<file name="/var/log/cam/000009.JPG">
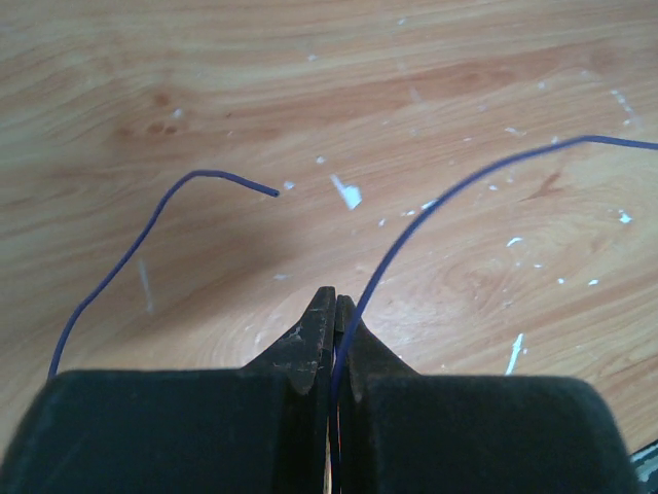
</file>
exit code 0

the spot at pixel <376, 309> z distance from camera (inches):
8
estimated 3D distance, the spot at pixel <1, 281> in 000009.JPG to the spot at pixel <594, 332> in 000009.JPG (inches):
12
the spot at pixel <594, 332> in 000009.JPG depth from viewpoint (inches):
10
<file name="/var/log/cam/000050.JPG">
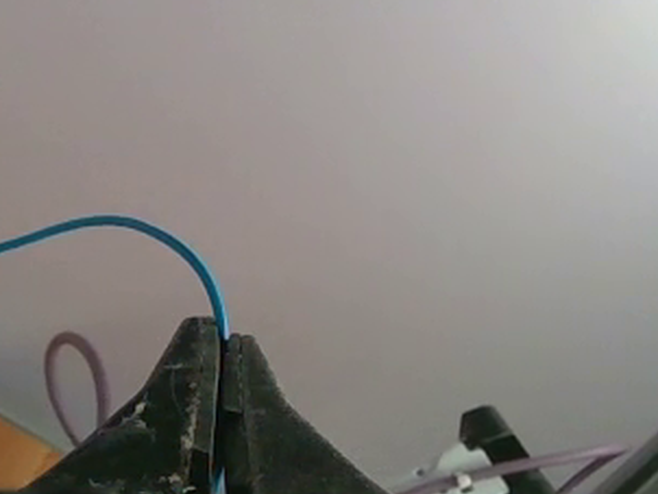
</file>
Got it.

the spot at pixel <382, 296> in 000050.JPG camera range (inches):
36
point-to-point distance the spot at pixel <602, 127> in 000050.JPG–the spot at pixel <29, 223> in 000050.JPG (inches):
23
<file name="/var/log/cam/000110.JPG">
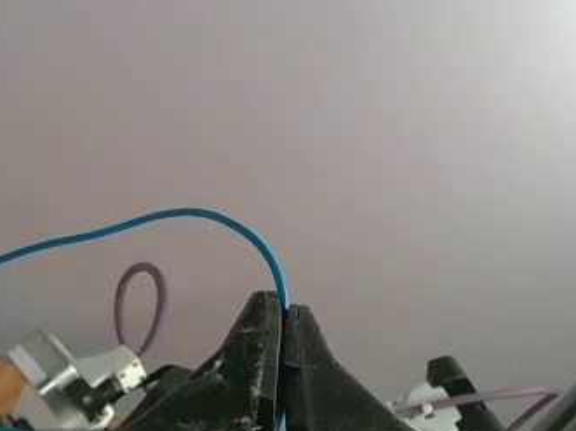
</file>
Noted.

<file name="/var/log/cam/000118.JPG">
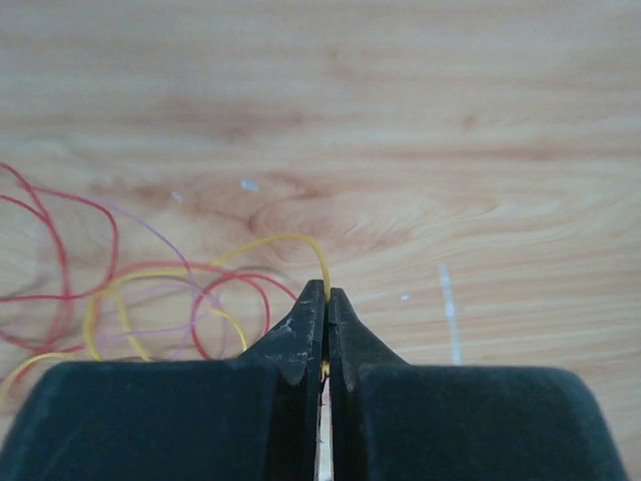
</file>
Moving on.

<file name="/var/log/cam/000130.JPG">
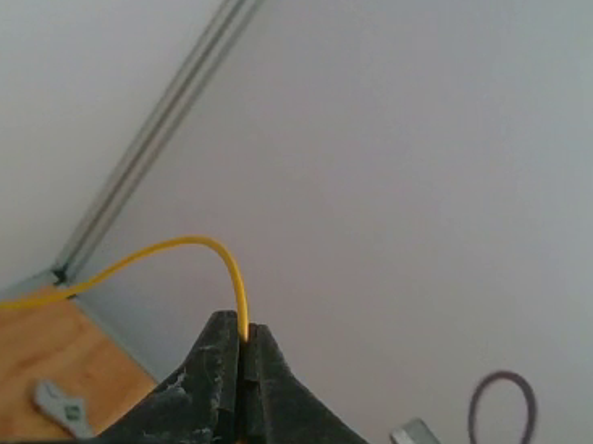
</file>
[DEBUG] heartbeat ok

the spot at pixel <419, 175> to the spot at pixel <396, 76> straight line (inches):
5
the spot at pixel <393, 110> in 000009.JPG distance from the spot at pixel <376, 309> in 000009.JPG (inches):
4
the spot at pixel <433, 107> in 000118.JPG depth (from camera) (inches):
9
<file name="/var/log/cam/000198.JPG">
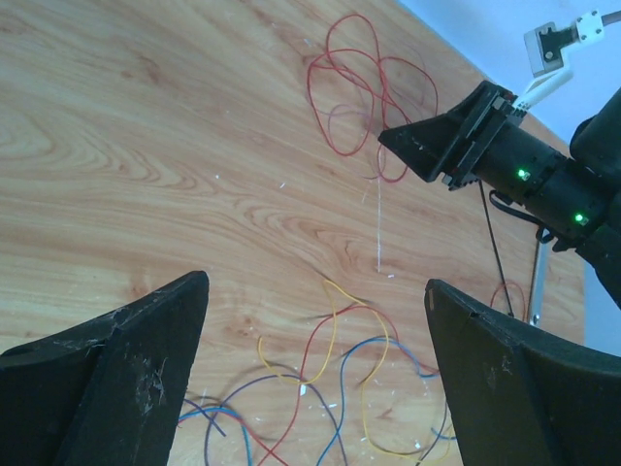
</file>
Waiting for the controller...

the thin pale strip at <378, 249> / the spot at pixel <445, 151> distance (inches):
5
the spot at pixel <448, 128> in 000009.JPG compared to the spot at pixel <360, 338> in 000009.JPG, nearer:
spot at pixel <360, 338> in 000009.JPG
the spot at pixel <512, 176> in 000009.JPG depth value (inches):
8
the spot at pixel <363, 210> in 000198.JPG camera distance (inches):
17
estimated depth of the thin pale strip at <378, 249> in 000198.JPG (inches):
17
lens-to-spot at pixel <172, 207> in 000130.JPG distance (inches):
37
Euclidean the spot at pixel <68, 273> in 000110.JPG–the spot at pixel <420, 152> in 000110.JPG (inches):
20
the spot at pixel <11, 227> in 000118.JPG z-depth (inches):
8
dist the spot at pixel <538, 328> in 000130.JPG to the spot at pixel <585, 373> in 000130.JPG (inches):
3
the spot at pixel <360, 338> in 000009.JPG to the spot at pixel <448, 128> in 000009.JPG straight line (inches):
5
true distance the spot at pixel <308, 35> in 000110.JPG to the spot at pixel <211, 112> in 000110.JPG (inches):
6
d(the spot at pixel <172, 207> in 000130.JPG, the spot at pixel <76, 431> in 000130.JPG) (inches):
14
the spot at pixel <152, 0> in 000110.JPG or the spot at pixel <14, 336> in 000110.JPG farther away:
spot at pixel <14, 336> in 000110.JPG
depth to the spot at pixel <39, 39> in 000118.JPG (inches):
8
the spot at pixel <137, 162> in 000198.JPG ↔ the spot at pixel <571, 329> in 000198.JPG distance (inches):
30
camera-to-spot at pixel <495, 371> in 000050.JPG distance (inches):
37
